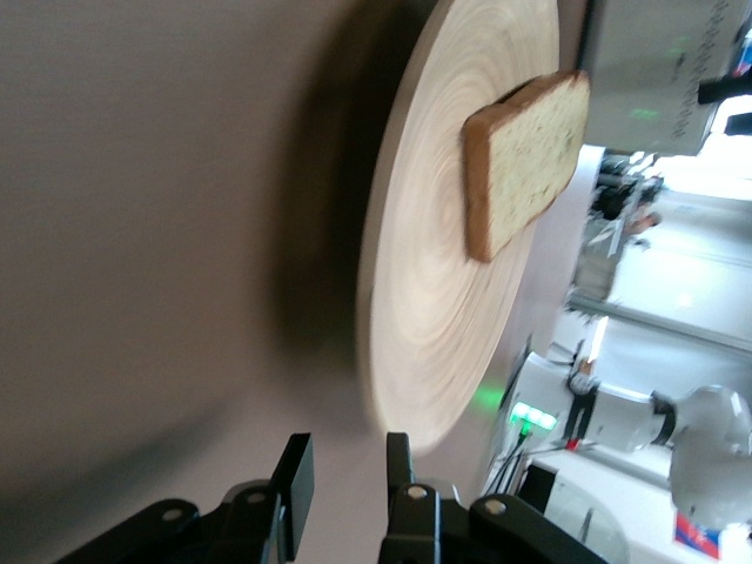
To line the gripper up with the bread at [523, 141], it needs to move 109 mm to the right.
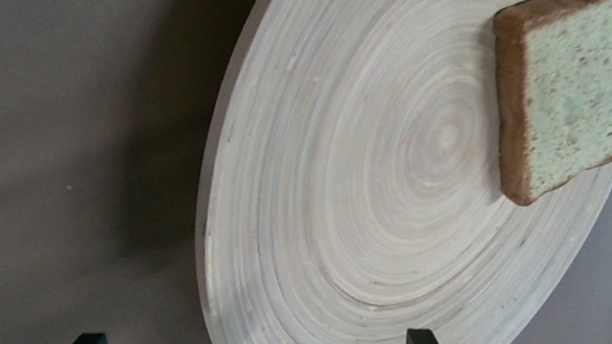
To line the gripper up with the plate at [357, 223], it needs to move 42 mm to the right.
